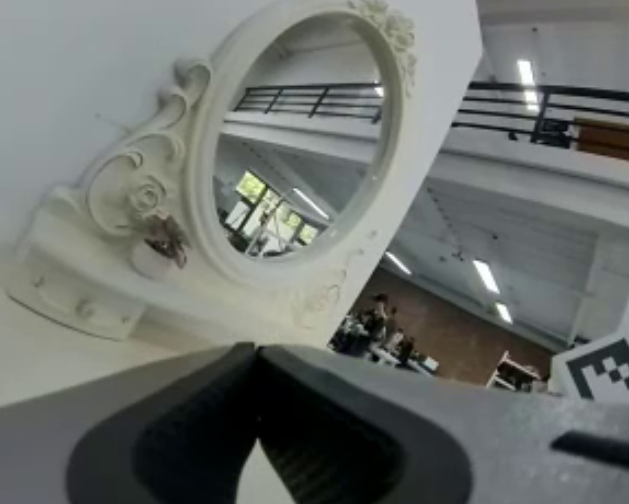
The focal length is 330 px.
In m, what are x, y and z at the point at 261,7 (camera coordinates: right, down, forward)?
(-0.084, -0.442, 0.491)

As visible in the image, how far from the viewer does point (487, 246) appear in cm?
442.3

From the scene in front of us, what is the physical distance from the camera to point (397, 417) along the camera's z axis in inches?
2.90

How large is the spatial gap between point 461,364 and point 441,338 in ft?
2.042

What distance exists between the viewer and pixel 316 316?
852 mm

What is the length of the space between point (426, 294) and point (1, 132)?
7204 millimetres

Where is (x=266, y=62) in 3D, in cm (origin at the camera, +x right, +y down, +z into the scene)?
(-8.2, -34.8, 53.8)

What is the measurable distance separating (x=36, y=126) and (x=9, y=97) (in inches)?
2.23

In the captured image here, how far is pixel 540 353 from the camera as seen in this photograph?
5.804 metres

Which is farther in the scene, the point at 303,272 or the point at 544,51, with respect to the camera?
the point at 544,51

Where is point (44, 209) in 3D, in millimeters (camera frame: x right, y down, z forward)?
(-383, -48, 376)

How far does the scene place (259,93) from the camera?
22.09 inches

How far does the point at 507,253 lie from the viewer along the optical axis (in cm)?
425.0

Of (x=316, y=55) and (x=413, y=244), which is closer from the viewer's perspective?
(x=316, y=55)

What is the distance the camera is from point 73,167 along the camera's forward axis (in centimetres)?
40.6

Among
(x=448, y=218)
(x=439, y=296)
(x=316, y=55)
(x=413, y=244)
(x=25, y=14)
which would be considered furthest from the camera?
(x=439, y=296)

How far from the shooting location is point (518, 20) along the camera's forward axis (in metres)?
3.608

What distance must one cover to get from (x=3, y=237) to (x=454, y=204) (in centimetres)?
413.3

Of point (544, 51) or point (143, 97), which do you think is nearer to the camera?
point (143, 97)

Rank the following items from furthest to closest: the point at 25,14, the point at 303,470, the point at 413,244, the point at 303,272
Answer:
the point at 413,244 > the point at 303,272 > the point at 25,14 > the point at 303,470

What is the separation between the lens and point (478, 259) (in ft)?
15.857

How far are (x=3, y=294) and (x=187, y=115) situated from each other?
1.194 feet

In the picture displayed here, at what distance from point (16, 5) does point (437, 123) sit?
109.7 cm
